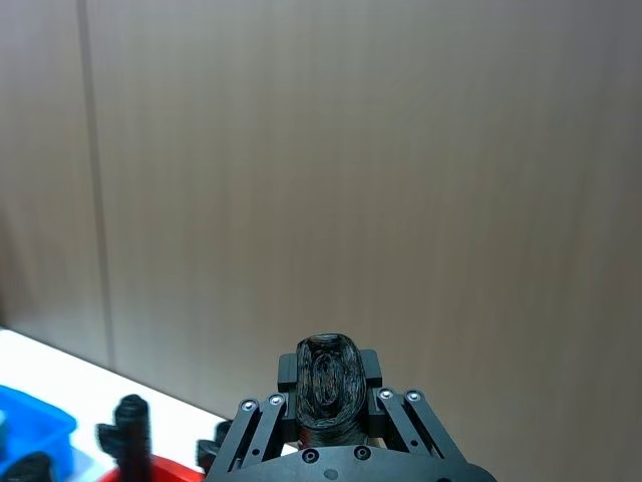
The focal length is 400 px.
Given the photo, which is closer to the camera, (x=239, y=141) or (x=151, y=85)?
(x=239, y=141)

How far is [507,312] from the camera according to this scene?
1.338 feet

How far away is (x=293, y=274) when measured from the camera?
1.705 ft

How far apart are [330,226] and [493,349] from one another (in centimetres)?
22.7

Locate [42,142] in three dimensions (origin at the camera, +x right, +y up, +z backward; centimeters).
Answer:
(-49.2, 17.7, -69.6)

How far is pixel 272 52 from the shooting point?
47.0cm

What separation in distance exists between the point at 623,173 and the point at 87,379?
2.735ft

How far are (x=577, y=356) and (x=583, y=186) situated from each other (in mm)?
168

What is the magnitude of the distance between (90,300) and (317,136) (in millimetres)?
542

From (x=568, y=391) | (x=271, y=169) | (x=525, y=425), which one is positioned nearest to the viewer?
(x=568, y=391)

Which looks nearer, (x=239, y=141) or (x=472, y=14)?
(x=472, y=14)

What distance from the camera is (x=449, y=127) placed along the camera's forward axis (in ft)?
1.306

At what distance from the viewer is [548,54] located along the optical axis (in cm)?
34.8

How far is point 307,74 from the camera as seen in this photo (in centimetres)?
45.6

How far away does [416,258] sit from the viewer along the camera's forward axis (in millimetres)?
441

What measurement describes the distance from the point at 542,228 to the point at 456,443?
27.0 centimetres

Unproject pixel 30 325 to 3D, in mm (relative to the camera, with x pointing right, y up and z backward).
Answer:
(-610, -178, -826)

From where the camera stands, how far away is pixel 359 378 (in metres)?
0.142

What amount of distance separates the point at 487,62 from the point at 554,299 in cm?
23.8

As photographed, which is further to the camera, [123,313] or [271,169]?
[123,313]

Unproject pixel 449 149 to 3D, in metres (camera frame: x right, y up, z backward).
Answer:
(0.133, 0.094, -0.402)

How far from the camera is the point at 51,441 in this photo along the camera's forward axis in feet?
1.555

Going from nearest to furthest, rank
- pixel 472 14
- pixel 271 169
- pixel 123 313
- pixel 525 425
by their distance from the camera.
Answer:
pixel 472 14, pixel 525 425, pixel 271 169, pixel 123 313
